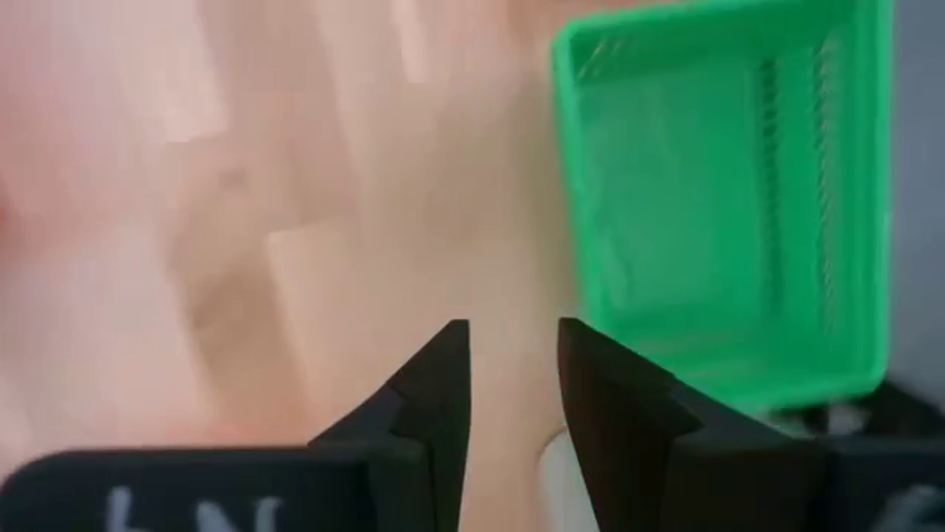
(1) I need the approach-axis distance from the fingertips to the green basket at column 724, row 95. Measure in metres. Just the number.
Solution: 0.129
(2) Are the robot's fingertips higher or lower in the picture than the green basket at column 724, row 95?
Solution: lower
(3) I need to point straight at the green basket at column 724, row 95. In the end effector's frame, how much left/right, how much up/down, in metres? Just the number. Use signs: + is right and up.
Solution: 0.102, 0.052
